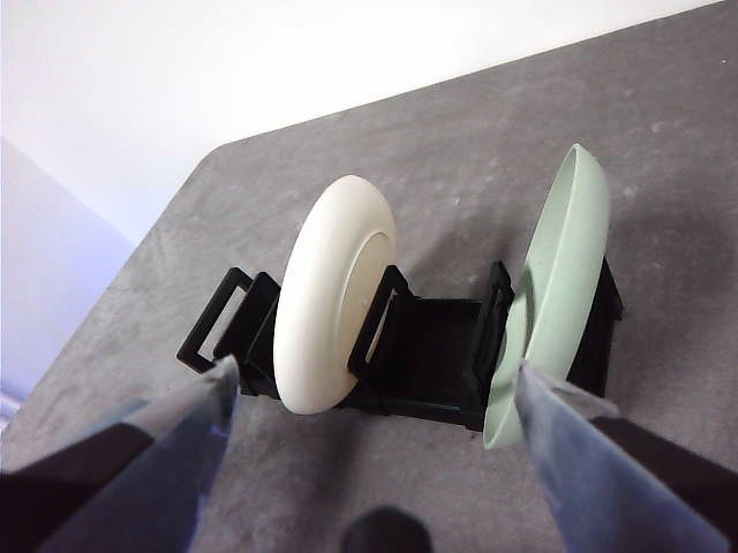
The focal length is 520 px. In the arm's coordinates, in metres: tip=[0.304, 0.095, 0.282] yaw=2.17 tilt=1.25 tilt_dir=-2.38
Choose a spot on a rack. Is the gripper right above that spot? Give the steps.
Rack: at (426, 346)
Going straight down, the gripper lands: below the image
Gap right in the image: about -0.073 m
Gap up in the image: about 0.232 m
Image right, in the arm's axes = (cos(yaw), sin(yaw)) = (cos(2.17), sin(2.17)) = (-0.564, 0.826)
Image up, in the arm's axes = (-sin(yaw), cos(yaw)) = (-0.826, -0.564)
Move = gap right * image right + gap up * image up = -0.073 * (-0.564, 0.826) + 0.232 * (-0.826, -0.564) = (-0.150, -0.191) m
New position = tip + move = (0.304, 0.095) + (-0.150, -0.191) = (0.154, -0.096) m
Length of the move = sqrt((-0.150)^2 + (-0.191)^2) = 0.243 m
Lined up (within 0.02 m)? 0.243 >= 0.02, so no
